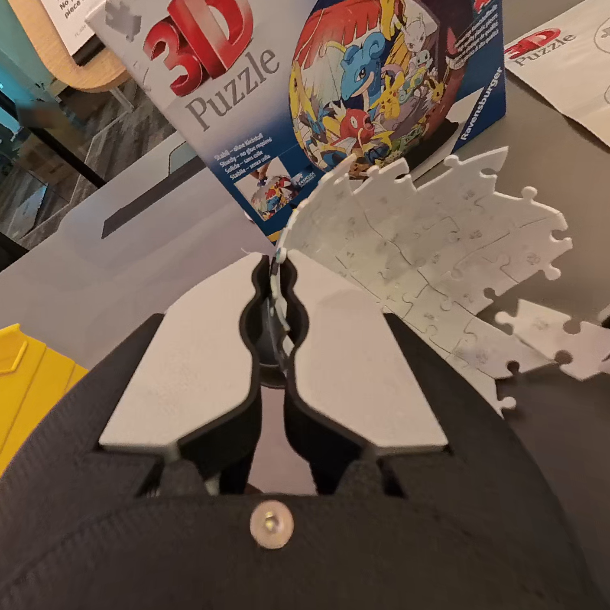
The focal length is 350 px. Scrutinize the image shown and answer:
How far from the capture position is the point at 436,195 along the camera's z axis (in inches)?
6.77

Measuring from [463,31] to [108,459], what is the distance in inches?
10.50

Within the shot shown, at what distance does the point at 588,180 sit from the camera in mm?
210

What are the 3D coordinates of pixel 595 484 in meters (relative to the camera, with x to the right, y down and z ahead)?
(0.109, 0.067, 0.151)

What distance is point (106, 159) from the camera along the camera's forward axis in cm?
300.1

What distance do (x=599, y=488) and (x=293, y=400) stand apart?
146 millimetres

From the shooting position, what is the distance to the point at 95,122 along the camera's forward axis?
3941mm

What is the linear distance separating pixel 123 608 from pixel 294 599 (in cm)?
2.0

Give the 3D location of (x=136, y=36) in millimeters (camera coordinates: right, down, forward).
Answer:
(-76, -120, 139)

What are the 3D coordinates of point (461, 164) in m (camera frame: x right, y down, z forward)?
(0.066, -0.062, 0.155)

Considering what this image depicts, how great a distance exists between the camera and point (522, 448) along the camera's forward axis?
0.224 ft

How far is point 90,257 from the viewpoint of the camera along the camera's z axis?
0.472 metres

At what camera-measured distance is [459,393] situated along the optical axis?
7.7cm

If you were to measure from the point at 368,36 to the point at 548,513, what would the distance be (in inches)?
8.48

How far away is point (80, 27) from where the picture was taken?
0.224m

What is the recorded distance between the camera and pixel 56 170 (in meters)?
3.348

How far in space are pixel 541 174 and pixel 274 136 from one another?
0.166 metres
